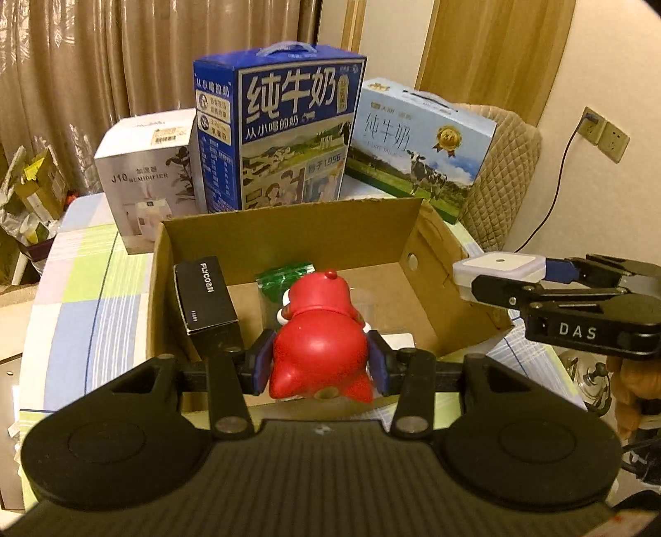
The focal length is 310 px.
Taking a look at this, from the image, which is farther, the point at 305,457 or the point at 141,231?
the point at 141,231

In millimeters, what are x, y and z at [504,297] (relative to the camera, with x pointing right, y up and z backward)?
(118, -23, -175)

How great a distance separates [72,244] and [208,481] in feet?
1.896

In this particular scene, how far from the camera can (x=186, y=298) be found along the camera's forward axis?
0.246m

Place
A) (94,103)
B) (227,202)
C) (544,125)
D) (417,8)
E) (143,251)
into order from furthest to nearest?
(94,103), (544,125), (417,8), (143,251), (227,202)

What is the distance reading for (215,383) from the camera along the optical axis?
0.078 metres

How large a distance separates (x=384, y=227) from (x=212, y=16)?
4.065ft

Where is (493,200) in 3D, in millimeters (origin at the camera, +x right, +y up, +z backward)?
(515, 185, -818)

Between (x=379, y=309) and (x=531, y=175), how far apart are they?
0.787 m

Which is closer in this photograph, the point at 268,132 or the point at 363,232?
the point at 268,132

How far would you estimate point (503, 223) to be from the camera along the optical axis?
0.892 meters

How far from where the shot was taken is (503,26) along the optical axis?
0.477m

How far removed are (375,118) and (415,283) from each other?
0.320 m

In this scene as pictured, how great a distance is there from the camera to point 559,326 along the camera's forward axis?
4.61 inches

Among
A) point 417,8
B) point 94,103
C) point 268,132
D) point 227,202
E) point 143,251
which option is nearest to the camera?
point 268,132

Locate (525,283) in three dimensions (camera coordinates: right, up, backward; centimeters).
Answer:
(12.6, -1.4, -16.1)

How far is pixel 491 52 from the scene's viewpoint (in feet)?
1.748

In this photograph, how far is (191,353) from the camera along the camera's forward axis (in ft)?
1.066

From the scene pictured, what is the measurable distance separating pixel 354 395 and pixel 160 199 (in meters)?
0.367

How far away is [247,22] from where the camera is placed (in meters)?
0.954

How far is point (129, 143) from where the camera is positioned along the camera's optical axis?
0.317 m

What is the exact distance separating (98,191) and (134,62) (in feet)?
2.343
